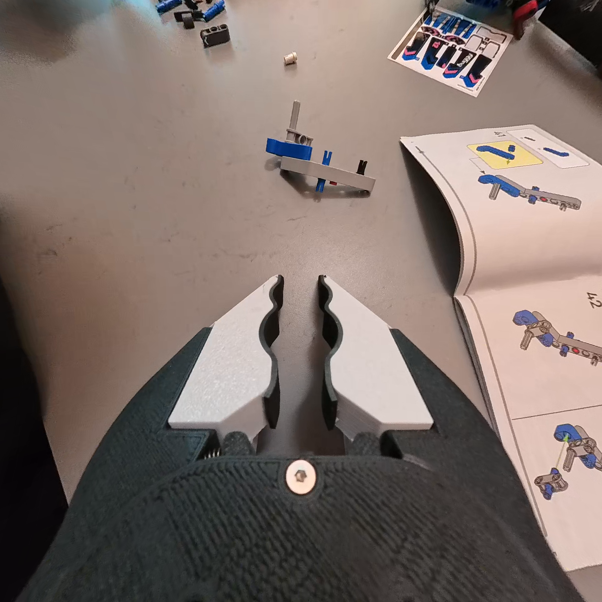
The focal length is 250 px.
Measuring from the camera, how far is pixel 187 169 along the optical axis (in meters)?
0.177

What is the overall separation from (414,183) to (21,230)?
0.262m

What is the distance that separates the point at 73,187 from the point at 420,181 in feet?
0.784

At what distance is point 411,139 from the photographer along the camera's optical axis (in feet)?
0.606

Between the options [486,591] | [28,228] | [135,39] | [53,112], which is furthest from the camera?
[135,39]

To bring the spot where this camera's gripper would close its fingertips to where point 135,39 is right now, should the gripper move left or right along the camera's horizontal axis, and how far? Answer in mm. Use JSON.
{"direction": "left", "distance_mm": 138}

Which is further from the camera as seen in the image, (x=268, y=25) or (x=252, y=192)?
(x=268, y=25)

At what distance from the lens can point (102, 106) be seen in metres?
0.191

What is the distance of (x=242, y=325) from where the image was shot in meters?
0.095

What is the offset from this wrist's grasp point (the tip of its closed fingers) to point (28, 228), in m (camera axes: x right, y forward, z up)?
(-0.176, 0.011, 0.033)

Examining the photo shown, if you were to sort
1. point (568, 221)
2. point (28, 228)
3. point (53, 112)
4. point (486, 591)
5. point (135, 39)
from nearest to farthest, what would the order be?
point (486, 591)
point (568, 221)
point (28, 228)
point (53, 112)
point (135, 39)

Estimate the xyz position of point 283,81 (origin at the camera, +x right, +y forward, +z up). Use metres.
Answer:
(-0.014, 0.201, 0.174)

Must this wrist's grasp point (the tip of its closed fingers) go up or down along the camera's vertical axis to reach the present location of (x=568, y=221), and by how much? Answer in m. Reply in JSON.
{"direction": "up", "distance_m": 0.030}

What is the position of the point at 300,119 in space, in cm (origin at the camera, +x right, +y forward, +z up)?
(0.0, 19.1, 13.7)

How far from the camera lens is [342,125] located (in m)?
0.189

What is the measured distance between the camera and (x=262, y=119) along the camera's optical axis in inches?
7.49

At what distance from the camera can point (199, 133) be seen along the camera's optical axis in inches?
7.32

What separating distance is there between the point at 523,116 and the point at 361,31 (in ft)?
0.493

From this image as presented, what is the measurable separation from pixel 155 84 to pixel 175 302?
18.1 cm

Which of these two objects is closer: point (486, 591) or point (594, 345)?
point (486, 591)

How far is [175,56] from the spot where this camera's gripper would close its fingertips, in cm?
21.9

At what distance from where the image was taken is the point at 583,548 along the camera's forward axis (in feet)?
0.390

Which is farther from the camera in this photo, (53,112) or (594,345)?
(53,112)

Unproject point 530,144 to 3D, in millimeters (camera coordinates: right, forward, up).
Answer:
(157, 173, 107)

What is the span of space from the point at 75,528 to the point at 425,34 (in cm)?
35.2

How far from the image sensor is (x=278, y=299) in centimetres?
12.6

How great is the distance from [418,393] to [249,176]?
17.0 centimetres
